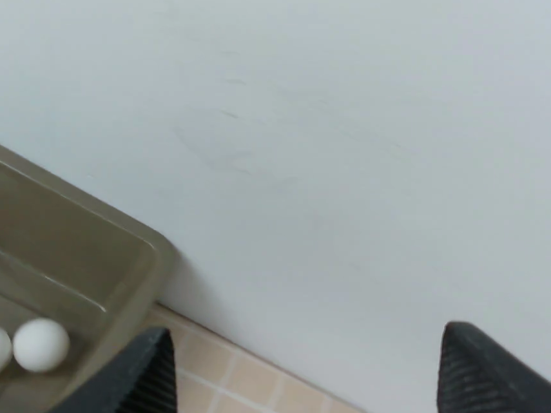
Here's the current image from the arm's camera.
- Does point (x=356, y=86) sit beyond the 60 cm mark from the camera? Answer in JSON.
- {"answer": false}
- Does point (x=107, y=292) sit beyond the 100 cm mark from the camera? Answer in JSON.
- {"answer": false}
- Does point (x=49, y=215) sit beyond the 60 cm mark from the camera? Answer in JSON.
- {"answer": false}
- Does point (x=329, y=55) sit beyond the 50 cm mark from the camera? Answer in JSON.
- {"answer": false}
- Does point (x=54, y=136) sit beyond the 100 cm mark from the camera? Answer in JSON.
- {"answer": false}
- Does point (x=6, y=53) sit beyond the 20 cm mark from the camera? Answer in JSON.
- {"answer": true}
